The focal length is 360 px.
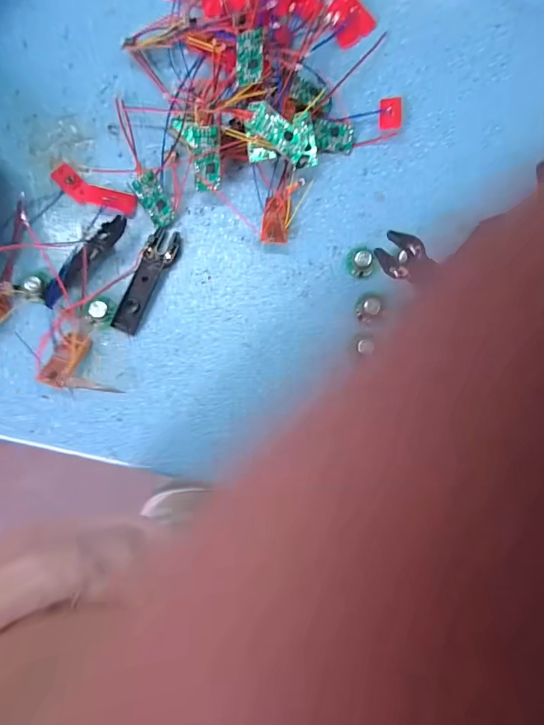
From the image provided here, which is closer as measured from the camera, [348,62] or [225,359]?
[225,359]

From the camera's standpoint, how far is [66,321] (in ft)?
0.922

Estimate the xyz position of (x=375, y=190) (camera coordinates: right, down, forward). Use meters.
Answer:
(0.089, -0.148, 0.306)

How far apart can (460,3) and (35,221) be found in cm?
42.8

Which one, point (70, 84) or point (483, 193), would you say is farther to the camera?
point (70, 84)

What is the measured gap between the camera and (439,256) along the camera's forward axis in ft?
0.932

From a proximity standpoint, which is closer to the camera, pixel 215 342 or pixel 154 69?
pixel 215 342

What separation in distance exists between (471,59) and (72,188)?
0.370 m

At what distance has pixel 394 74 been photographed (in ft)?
1.044

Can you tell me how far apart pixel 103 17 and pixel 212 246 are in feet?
0.821

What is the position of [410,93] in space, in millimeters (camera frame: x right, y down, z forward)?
(122, -238, 315)

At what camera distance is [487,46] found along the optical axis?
316 millimetres

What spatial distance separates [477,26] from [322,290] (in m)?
0.284

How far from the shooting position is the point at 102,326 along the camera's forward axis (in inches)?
11.42

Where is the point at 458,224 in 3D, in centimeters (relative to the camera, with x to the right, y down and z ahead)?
(15.2, -11.3, 29.1)

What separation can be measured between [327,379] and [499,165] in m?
0.229

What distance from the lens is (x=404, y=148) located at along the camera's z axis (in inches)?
12.16

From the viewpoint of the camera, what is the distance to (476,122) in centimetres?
30.8

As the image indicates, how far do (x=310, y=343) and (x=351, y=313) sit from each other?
0.041 metres

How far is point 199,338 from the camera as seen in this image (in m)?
0.292

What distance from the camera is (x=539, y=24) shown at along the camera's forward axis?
12.35 inches
